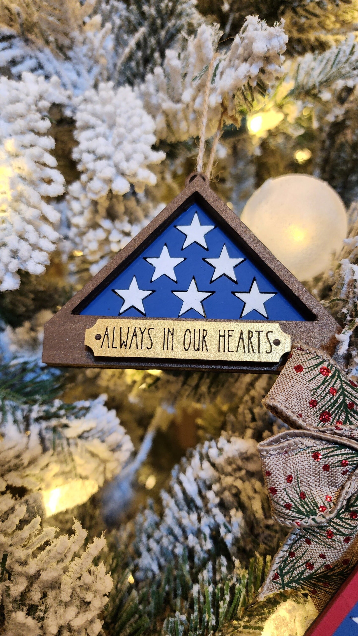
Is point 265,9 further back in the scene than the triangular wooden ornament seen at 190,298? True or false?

True.

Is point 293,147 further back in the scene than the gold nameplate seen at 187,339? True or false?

True.

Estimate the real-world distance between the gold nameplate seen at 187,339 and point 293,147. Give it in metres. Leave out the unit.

0.104

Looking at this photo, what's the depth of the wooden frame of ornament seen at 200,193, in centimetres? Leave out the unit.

16.3

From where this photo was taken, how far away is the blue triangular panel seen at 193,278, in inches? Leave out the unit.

6.4

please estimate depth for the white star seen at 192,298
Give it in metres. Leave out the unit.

0.159

